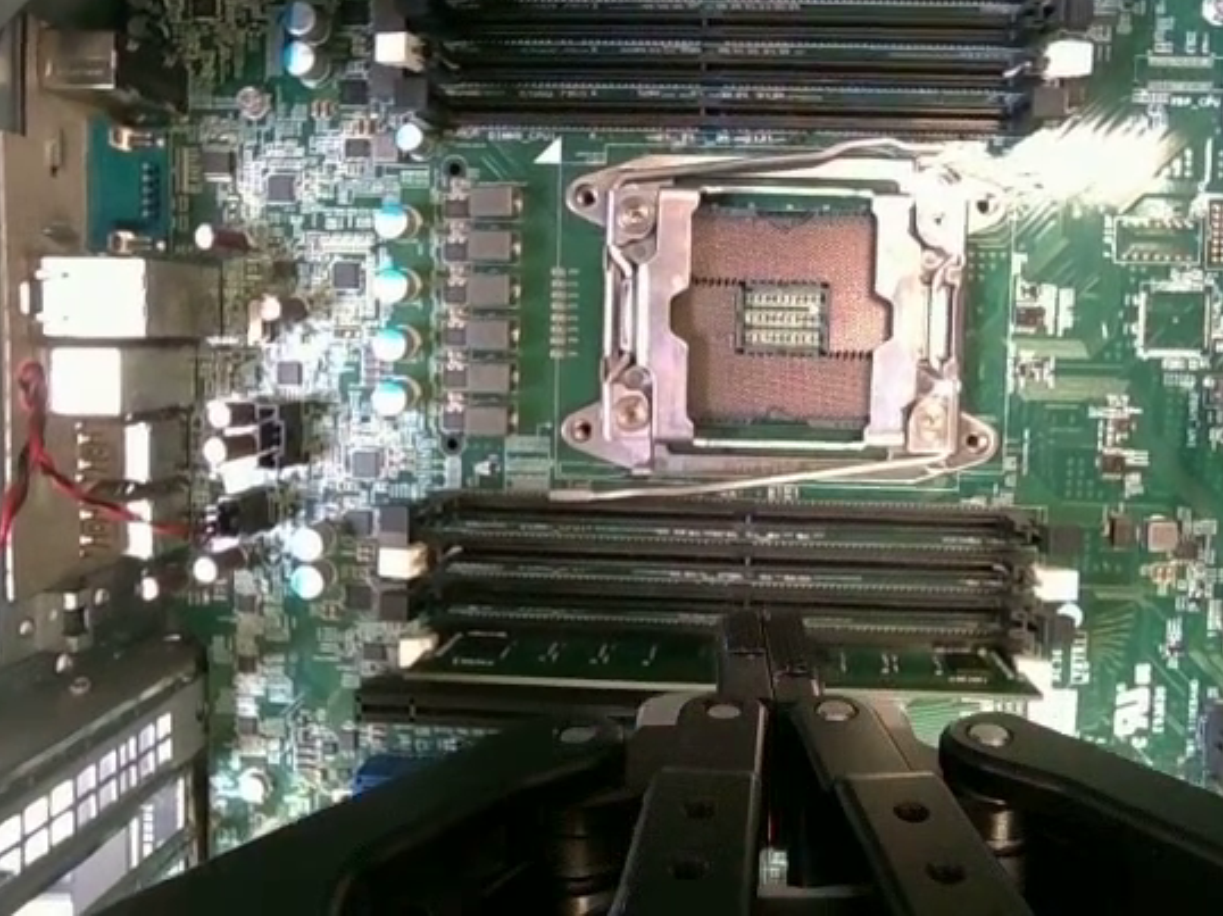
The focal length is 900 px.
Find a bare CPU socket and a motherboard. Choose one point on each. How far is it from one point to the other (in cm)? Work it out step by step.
Bare CPU socket: at (769, 323), depth ≈ 21.2 cm
Motherboard: at (1151, 346), depth ≈ 20.9 cm
Offset in the image plane ≈ 9.0 cm
Depth offset = 21.2 − 20.9 = 0.3 cm
Distance = √(offset in the image plane² + depth offset²) = √(9.0² + 0.3²) = 9.0 cm
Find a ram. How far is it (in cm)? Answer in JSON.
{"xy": [653, 660], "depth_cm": 20.1}
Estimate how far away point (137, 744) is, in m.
0.200
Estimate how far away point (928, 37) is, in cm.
20.3
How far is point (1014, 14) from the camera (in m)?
0.202
